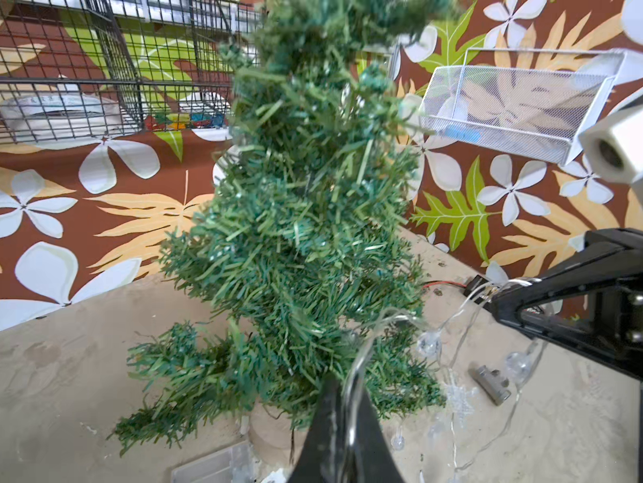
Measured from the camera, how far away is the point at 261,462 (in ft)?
1.04

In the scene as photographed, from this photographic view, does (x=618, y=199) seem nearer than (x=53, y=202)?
No

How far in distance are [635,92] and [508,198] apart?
9.56 inches

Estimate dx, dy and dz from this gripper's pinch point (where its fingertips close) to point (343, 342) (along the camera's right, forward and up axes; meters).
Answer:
(0.009, 0.104, -0.020)

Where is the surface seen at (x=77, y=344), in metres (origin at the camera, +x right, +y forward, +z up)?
(-0.343, 0.415, -0.137)

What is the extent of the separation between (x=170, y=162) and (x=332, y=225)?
17.13 inches

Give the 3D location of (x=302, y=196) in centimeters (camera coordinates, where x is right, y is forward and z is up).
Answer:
(-0.9, 14.2, 2.2)

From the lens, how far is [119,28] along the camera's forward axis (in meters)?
0.35

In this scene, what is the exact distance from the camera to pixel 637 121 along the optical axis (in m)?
0.12

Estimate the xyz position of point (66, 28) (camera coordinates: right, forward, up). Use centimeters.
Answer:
(-29.2, 33.5, 23.0)

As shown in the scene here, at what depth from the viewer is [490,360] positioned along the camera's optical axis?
1.424ft

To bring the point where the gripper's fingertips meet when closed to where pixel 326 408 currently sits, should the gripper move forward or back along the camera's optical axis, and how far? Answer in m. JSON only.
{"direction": "back", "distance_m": 0.018}

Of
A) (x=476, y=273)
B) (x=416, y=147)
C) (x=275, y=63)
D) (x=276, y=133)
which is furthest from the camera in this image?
(x=416, y=147)

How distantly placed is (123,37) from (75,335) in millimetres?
391

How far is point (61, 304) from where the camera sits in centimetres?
47.4

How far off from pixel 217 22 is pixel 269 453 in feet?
1.73

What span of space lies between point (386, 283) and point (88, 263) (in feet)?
1.65

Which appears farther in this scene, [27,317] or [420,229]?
[420,229]

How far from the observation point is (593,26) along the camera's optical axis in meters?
0.40

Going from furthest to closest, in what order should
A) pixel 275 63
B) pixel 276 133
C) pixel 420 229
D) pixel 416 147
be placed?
1. pixel 420 229
2. pixel 416 147
3. pixel 276 133
4. pixel 275 63

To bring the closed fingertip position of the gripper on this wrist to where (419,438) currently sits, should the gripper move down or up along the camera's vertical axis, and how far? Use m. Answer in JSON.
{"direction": "down", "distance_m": 0.187}

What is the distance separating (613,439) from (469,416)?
207mm

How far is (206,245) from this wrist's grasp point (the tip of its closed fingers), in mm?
87

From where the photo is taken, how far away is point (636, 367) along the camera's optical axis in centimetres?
13.5

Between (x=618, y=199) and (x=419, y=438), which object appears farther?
(x=618, y=199)

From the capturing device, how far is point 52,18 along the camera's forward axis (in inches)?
12.61

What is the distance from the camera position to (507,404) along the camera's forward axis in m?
0.38
